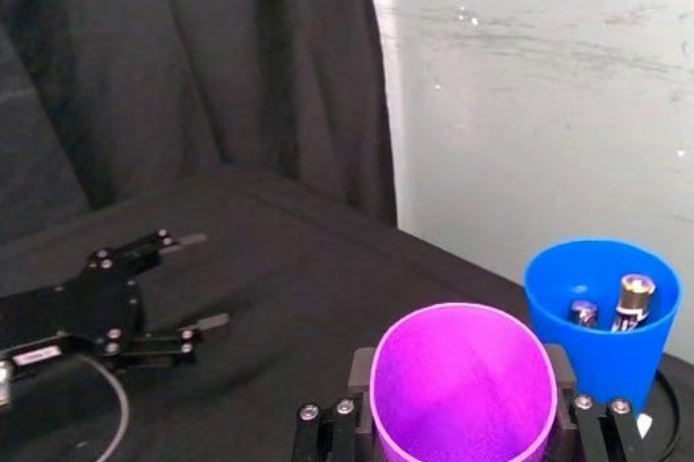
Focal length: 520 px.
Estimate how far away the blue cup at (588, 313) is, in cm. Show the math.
Real size ≈ 5.8 cm
Endpoints: (527, 292), (665, 340)
Size in the image = sqrt((665 - 527)^2 + (340 - 292)^2) = 146 px
Depth = focal length * real size / size in the image = 520 * 5.8 / 146 = 20.7 cm
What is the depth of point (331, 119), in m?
0.92
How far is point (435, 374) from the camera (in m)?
0.17
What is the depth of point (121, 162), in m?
0.74
